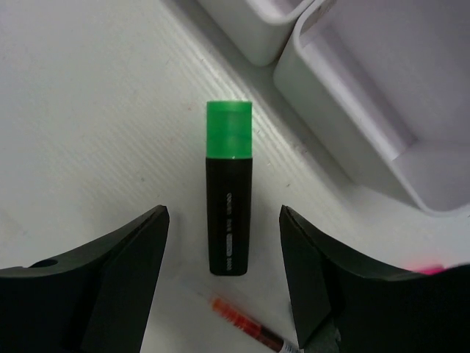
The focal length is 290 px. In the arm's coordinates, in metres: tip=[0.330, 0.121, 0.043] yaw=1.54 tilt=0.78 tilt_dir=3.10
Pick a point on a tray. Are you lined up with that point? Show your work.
Tray: at (345, 125)
Spot straight below the gripper: (223, 205)
Gap right in the image ≈ 0.052 m
Gap up in the image ≈ 0.044 m
Image right, in the arm's axes = (cos(yaw), sin(yaw)) = (cos(1.54), sin(1.54)) = (0.031, 1.000)
Image up, in the arm's axes = (-sin(yaw), cos(yaw)) = (-1.000, 0.031)
Move = gap right * image right + gap up * image up = 0.052 * (0.031, 1.000) + 0.044 * (-1.000, 0.031) = (-0.042, 0.053) m
Goal = tip + move = (0.330, 0.121) + (-0.042, 0.053) = (0.288, 0.174) m
Distance to move = sqrt((-0.042)^2 + 0.053^2) = 0.068 m
Lined up (within 0.02 m)? 0.068 >= 0.02, so no
